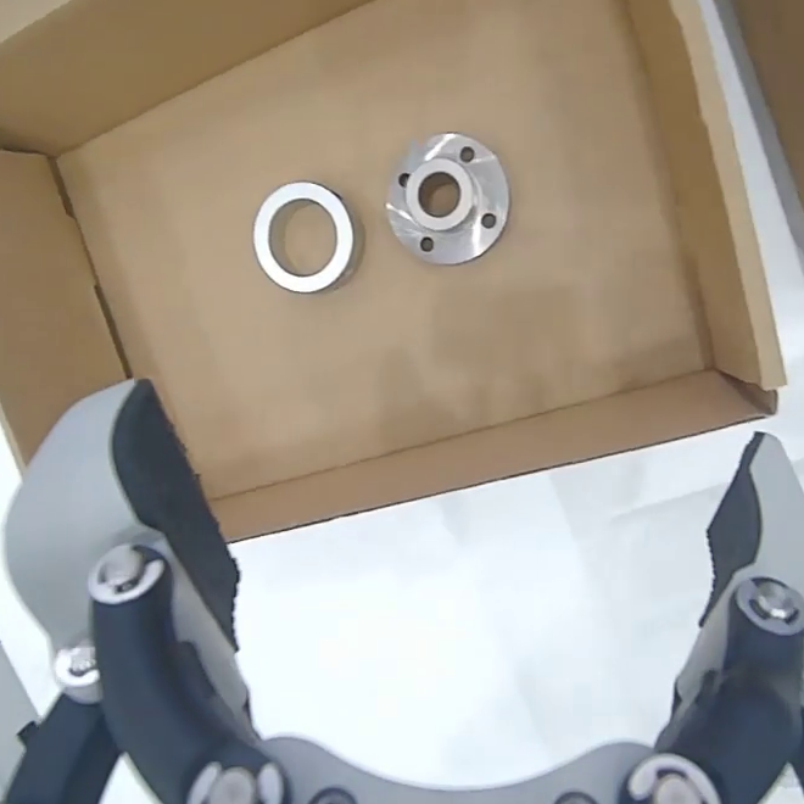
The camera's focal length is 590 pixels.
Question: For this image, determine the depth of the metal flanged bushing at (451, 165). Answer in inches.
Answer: 9.5 in

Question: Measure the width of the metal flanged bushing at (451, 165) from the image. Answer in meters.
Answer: 0.054 m

